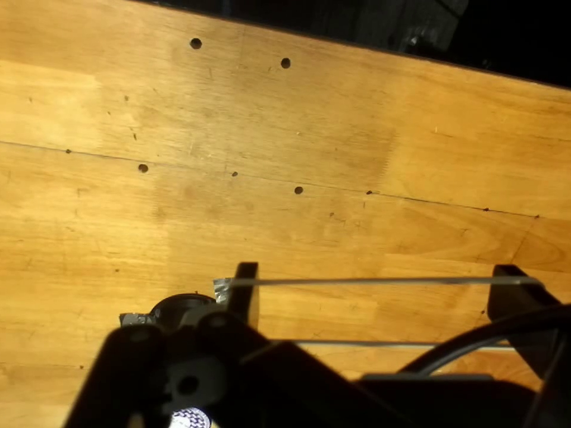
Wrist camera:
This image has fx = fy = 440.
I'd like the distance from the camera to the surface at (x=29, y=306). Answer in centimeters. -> 51 centimeters
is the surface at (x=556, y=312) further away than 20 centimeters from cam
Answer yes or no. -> no
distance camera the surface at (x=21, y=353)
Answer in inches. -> 22 inches
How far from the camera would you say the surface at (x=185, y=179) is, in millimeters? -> 445 millimeters
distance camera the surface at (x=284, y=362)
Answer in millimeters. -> 91 millimeters
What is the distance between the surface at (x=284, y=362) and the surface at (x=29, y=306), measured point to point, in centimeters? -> 52 centimeters
